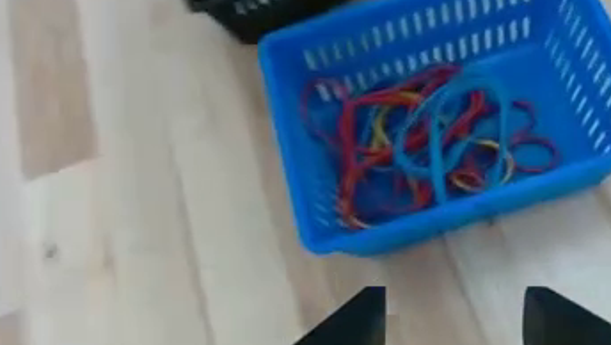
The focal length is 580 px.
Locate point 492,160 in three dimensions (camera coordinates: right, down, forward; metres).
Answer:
(0.093, -0.006, 0.275)

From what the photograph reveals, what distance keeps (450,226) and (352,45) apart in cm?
10.1

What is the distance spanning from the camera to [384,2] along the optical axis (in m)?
0.272

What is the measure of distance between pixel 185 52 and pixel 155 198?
0.313ft

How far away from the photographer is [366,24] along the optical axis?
28.0 centimetres

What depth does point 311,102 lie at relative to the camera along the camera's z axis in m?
0.304

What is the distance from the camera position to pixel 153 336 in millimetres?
296

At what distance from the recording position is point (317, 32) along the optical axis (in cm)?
27.9

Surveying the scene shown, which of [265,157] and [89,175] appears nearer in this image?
[265,157]

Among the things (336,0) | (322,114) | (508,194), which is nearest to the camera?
(508,194)

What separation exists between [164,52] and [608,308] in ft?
0.953

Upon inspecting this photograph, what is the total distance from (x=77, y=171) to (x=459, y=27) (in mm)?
228

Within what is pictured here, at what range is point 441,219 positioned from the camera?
0.729 ft

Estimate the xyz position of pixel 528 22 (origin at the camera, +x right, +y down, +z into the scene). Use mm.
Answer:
(117, -79, 292)

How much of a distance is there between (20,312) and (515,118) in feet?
0.909

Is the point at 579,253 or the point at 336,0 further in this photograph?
the point at 336,0

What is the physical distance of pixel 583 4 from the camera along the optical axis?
9.75 inches

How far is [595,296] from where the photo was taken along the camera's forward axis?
24.2 cm

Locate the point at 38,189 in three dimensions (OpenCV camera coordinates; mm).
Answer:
(-149, 11, 355)

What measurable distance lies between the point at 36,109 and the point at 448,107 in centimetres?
25.1

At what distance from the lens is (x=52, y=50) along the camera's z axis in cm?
40.0

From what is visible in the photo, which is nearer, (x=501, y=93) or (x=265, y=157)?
(x=501, y=93)

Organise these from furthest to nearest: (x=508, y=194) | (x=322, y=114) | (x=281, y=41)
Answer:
(x=322, y=114)
(x=281, y=41)
(x=508, y=194)
